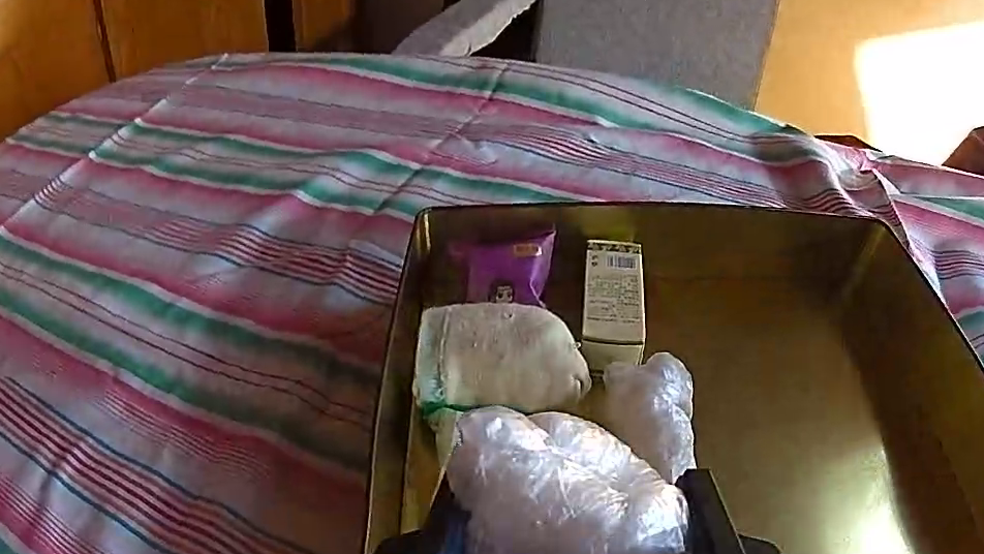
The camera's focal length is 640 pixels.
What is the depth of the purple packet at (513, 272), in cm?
33.1
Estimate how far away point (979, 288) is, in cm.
40.2
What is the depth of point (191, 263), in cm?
35.4
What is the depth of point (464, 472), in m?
0.11
